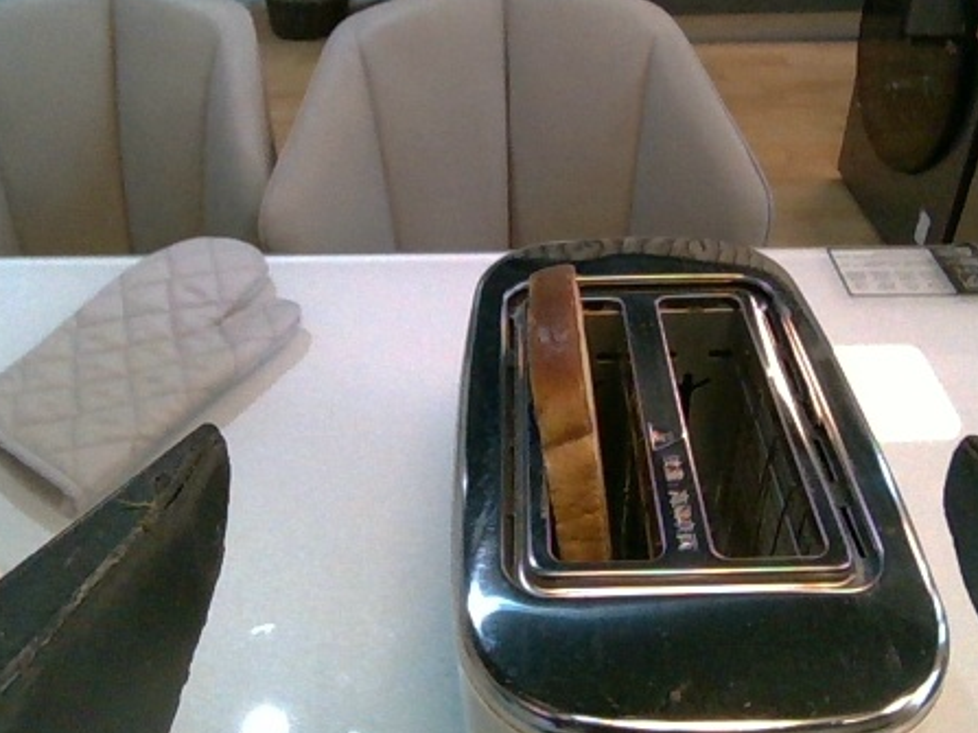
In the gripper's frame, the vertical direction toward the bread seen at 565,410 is down.
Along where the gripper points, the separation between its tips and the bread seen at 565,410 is 15.7 cm.
